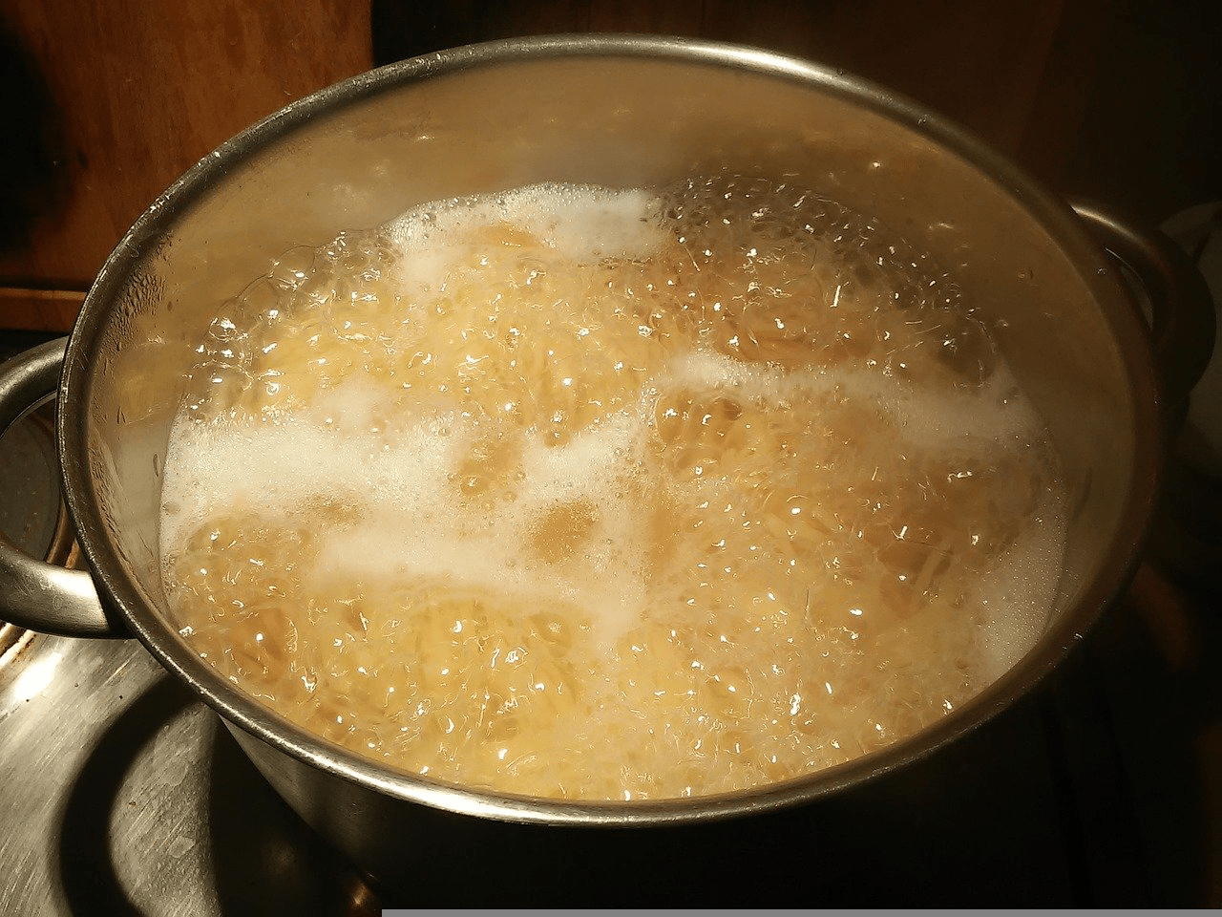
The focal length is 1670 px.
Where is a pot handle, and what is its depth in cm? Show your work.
Pixel: (1162, 296)
Edges: (1096, 203), (1199, 379)
Size in the image = √((1199 - 1096)² + (379 - 203)²) = 204 px
Real size ≈ 5.0 cm
Depth = focal length · real size / size in the image = 1670 · 5.0 / 204 = 40.9 cm
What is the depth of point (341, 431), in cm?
45.1
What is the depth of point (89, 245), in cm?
54.8
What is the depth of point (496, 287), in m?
0.48
